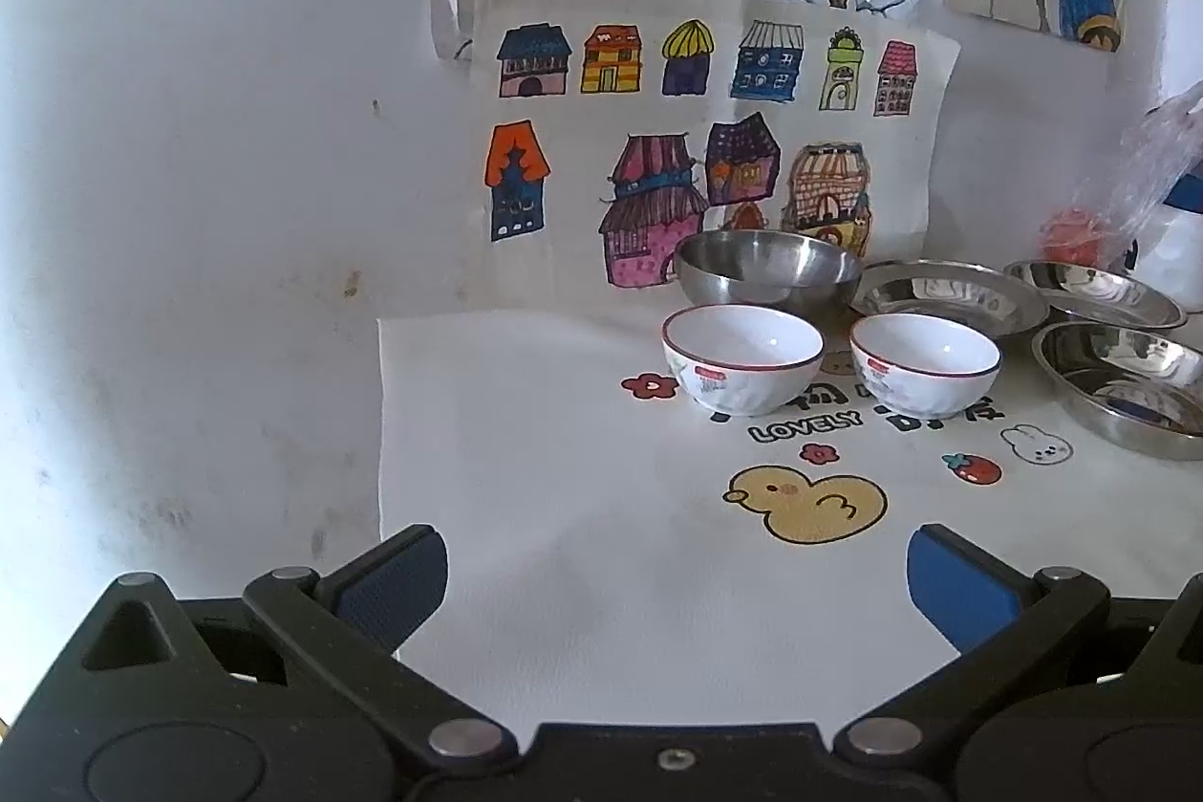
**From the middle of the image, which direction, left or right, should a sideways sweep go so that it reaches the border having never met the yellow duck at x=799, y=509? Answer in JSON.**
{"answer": "left"}

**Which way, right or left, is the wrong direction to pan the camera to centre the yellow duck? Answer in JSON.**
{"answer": "left"}

